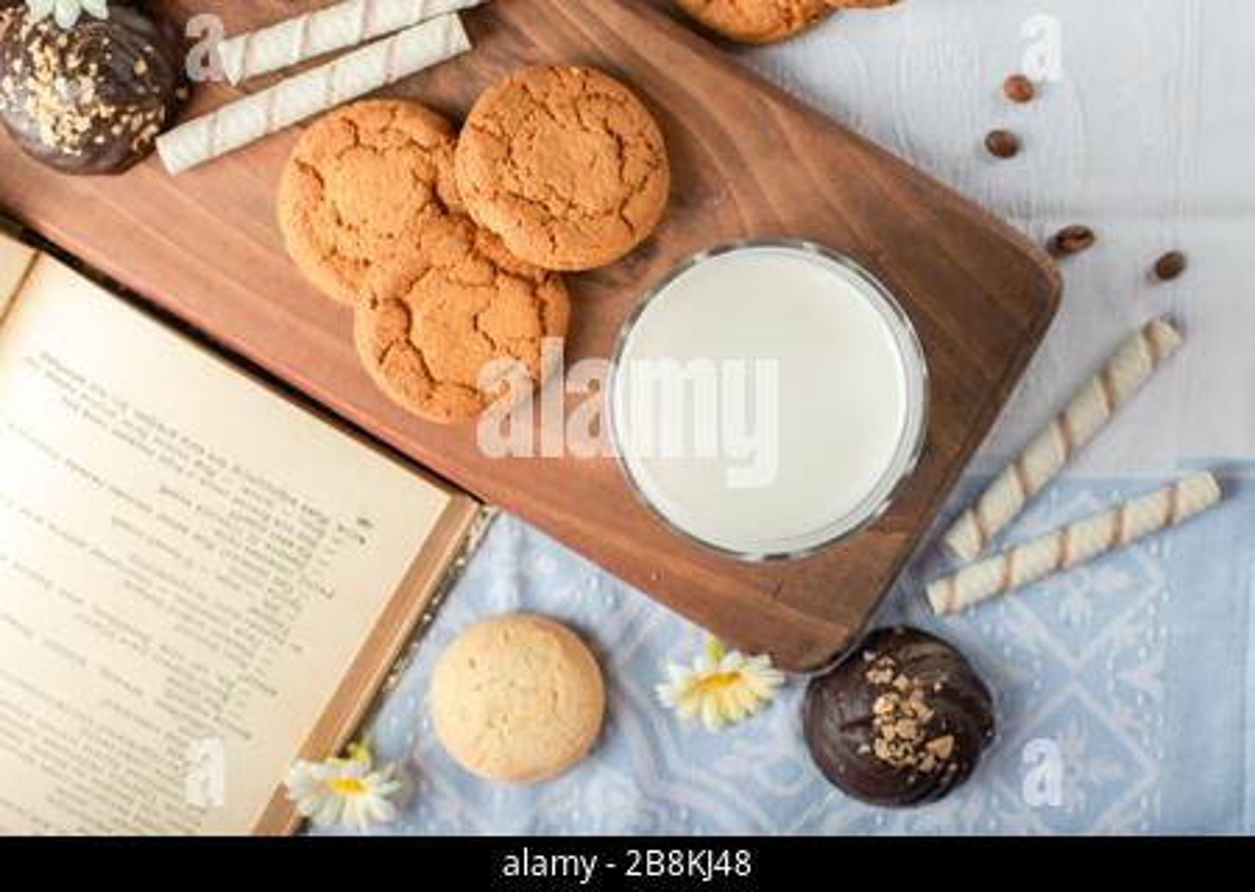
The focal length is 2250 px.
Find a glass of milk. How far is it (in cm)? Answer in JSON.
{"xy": [768, 400], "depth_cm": 58.9}
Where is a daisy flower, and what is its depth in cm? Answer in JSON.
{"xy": [720, 687], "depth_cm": 66.6}
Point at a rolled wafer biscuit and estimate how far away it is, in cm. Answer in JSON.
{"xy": [310, 93], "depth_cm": 61.6}
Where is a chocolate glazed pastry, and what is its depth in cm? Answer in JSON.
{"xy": [899, 720], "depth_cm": 64.3}
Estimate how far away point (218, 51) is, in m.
0.62
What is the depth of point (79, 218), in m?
0.63
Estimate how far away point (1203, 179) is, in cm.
65.8
